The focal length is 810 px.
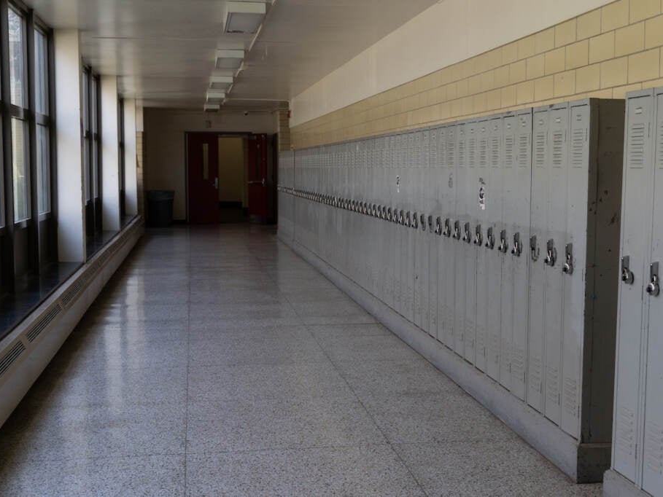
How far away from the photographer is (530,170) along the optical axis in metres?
4.12

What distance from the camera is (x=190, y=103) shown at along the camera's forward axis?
17952 millimetres

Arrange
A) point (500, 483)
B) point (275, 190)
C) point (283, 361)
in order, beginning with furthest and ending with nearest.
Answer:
point (275, 190), point (283, 361), point (500, 483)

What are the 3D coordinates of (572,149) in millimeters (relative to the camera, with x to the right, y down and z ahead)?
(1095, -450, 3671)

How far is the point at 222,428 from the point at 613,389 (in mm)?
2053

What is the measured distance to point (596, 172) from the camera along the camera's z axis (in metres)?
3.54

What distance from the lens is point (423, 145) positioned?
607 cm

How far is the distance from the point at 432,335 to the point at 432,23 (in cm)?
267

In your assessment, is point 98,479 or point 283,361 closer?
point 98,479

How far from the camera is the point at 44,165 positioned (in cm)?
845

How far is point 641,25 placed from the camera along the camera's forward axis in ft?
12.0

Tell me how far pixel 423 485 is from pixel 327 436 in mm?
784

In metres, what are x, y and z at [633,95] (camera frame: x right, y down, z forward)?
(1.16, -0.59, 3.11)

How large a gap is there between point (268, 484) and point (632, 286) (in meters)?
1.77

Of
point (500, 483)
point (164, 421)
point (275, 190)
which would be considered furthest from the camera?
point (275, 190)

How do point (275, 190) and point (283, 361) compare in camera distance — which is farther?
point (275, 190)

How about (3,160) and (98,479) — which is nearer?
(98,479)

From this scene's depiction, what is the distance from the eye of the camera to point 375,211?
7.73m

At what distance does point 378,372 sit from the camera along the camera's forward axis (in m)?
5.65

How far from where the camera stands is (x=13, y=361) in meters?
4.59

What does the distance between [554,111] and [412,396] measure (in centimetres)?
206

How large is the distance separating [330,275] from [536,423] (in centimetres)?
622

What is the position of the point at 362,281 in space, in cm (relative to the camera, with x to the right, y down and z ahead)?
(33, 35, 842)
